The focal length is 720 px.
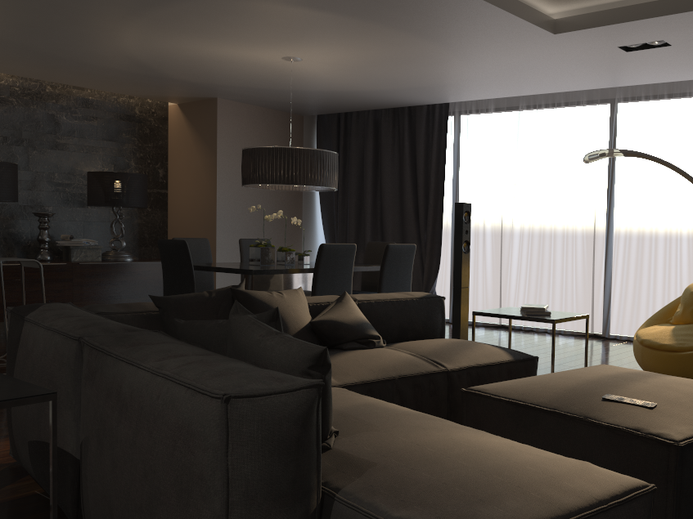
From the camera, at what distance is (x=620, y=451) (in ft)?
7.86

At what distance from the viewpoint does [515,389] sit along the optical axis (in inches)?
116

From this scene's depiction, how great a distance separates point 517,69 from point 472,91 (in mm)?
1103

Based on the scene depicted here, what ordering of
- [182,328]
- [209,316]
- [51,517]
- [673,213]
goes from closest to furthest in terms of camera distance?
[51,517], [182,328], [209,316], [673,213]

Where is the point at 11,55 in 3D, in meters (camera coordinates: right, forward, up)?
(-2.85, 6.73, 1.76)

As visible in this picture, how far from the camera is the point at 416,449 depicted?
2.07 meters

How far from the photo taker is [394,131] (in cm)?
870

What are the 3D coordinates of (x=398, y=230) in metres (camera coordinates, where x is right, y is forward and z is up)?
(0.63, 8.72, 0.36)

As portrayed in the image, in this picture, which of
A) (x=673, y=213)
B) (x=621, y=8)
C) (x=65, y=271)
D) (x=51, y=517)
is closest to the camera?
(x=51, y=517)

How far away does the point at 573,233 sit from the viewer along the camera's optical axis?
7431 millimetres

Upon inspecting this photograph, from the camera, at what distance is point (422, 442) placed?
2.13 metres

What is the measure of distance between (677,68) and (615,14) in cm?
144

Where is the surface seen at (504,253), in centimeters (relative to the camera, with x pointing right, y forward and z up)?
(177, 794, 7)

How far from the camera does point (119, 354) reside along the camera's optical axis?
2282mm

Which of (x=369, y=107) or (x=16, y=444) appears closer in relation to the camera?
(x=16, y=444)

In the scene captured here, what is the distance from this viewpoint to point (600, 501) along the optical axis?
68.1 inches

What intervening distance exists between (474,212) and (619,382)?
544 cm

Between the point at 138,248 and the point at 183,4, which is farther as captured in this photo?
the point at 138,248

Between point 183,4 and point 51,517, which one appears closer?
point 51,517

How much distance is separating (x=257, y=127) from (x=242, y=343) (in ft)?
22.2

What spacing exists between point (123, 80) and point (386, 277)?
3615 millimetres

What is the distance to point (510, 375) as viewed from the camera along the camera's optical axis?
12.2ft

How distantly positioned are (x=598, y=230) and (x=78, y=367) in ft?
19.2
